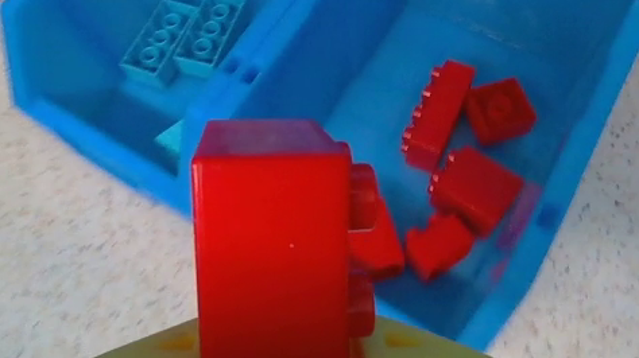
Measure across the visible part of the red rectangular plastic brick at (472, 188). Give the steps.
Real size ≈ 3.7 cm
Edges: (457, 213), (491, 159)
Size in pixels = √((491 - 457)² + (213 - 159)²) = 64 px
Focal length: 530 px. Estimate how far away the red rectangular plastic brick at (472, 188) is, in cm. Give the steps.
Distance = focal length · real size / size in pixels = 530 · 3.7 / 64 = 30.6 cm
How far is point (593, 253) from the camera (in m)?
0.299
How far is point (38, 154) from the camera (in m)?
0.385
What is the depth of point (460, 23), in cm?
37.1
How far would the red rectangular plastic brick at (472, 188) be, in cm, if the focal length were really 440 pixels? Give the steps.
Distance = focal length · real size / size in pixels = 440 · 3.7 / 64 = 25.4 cm
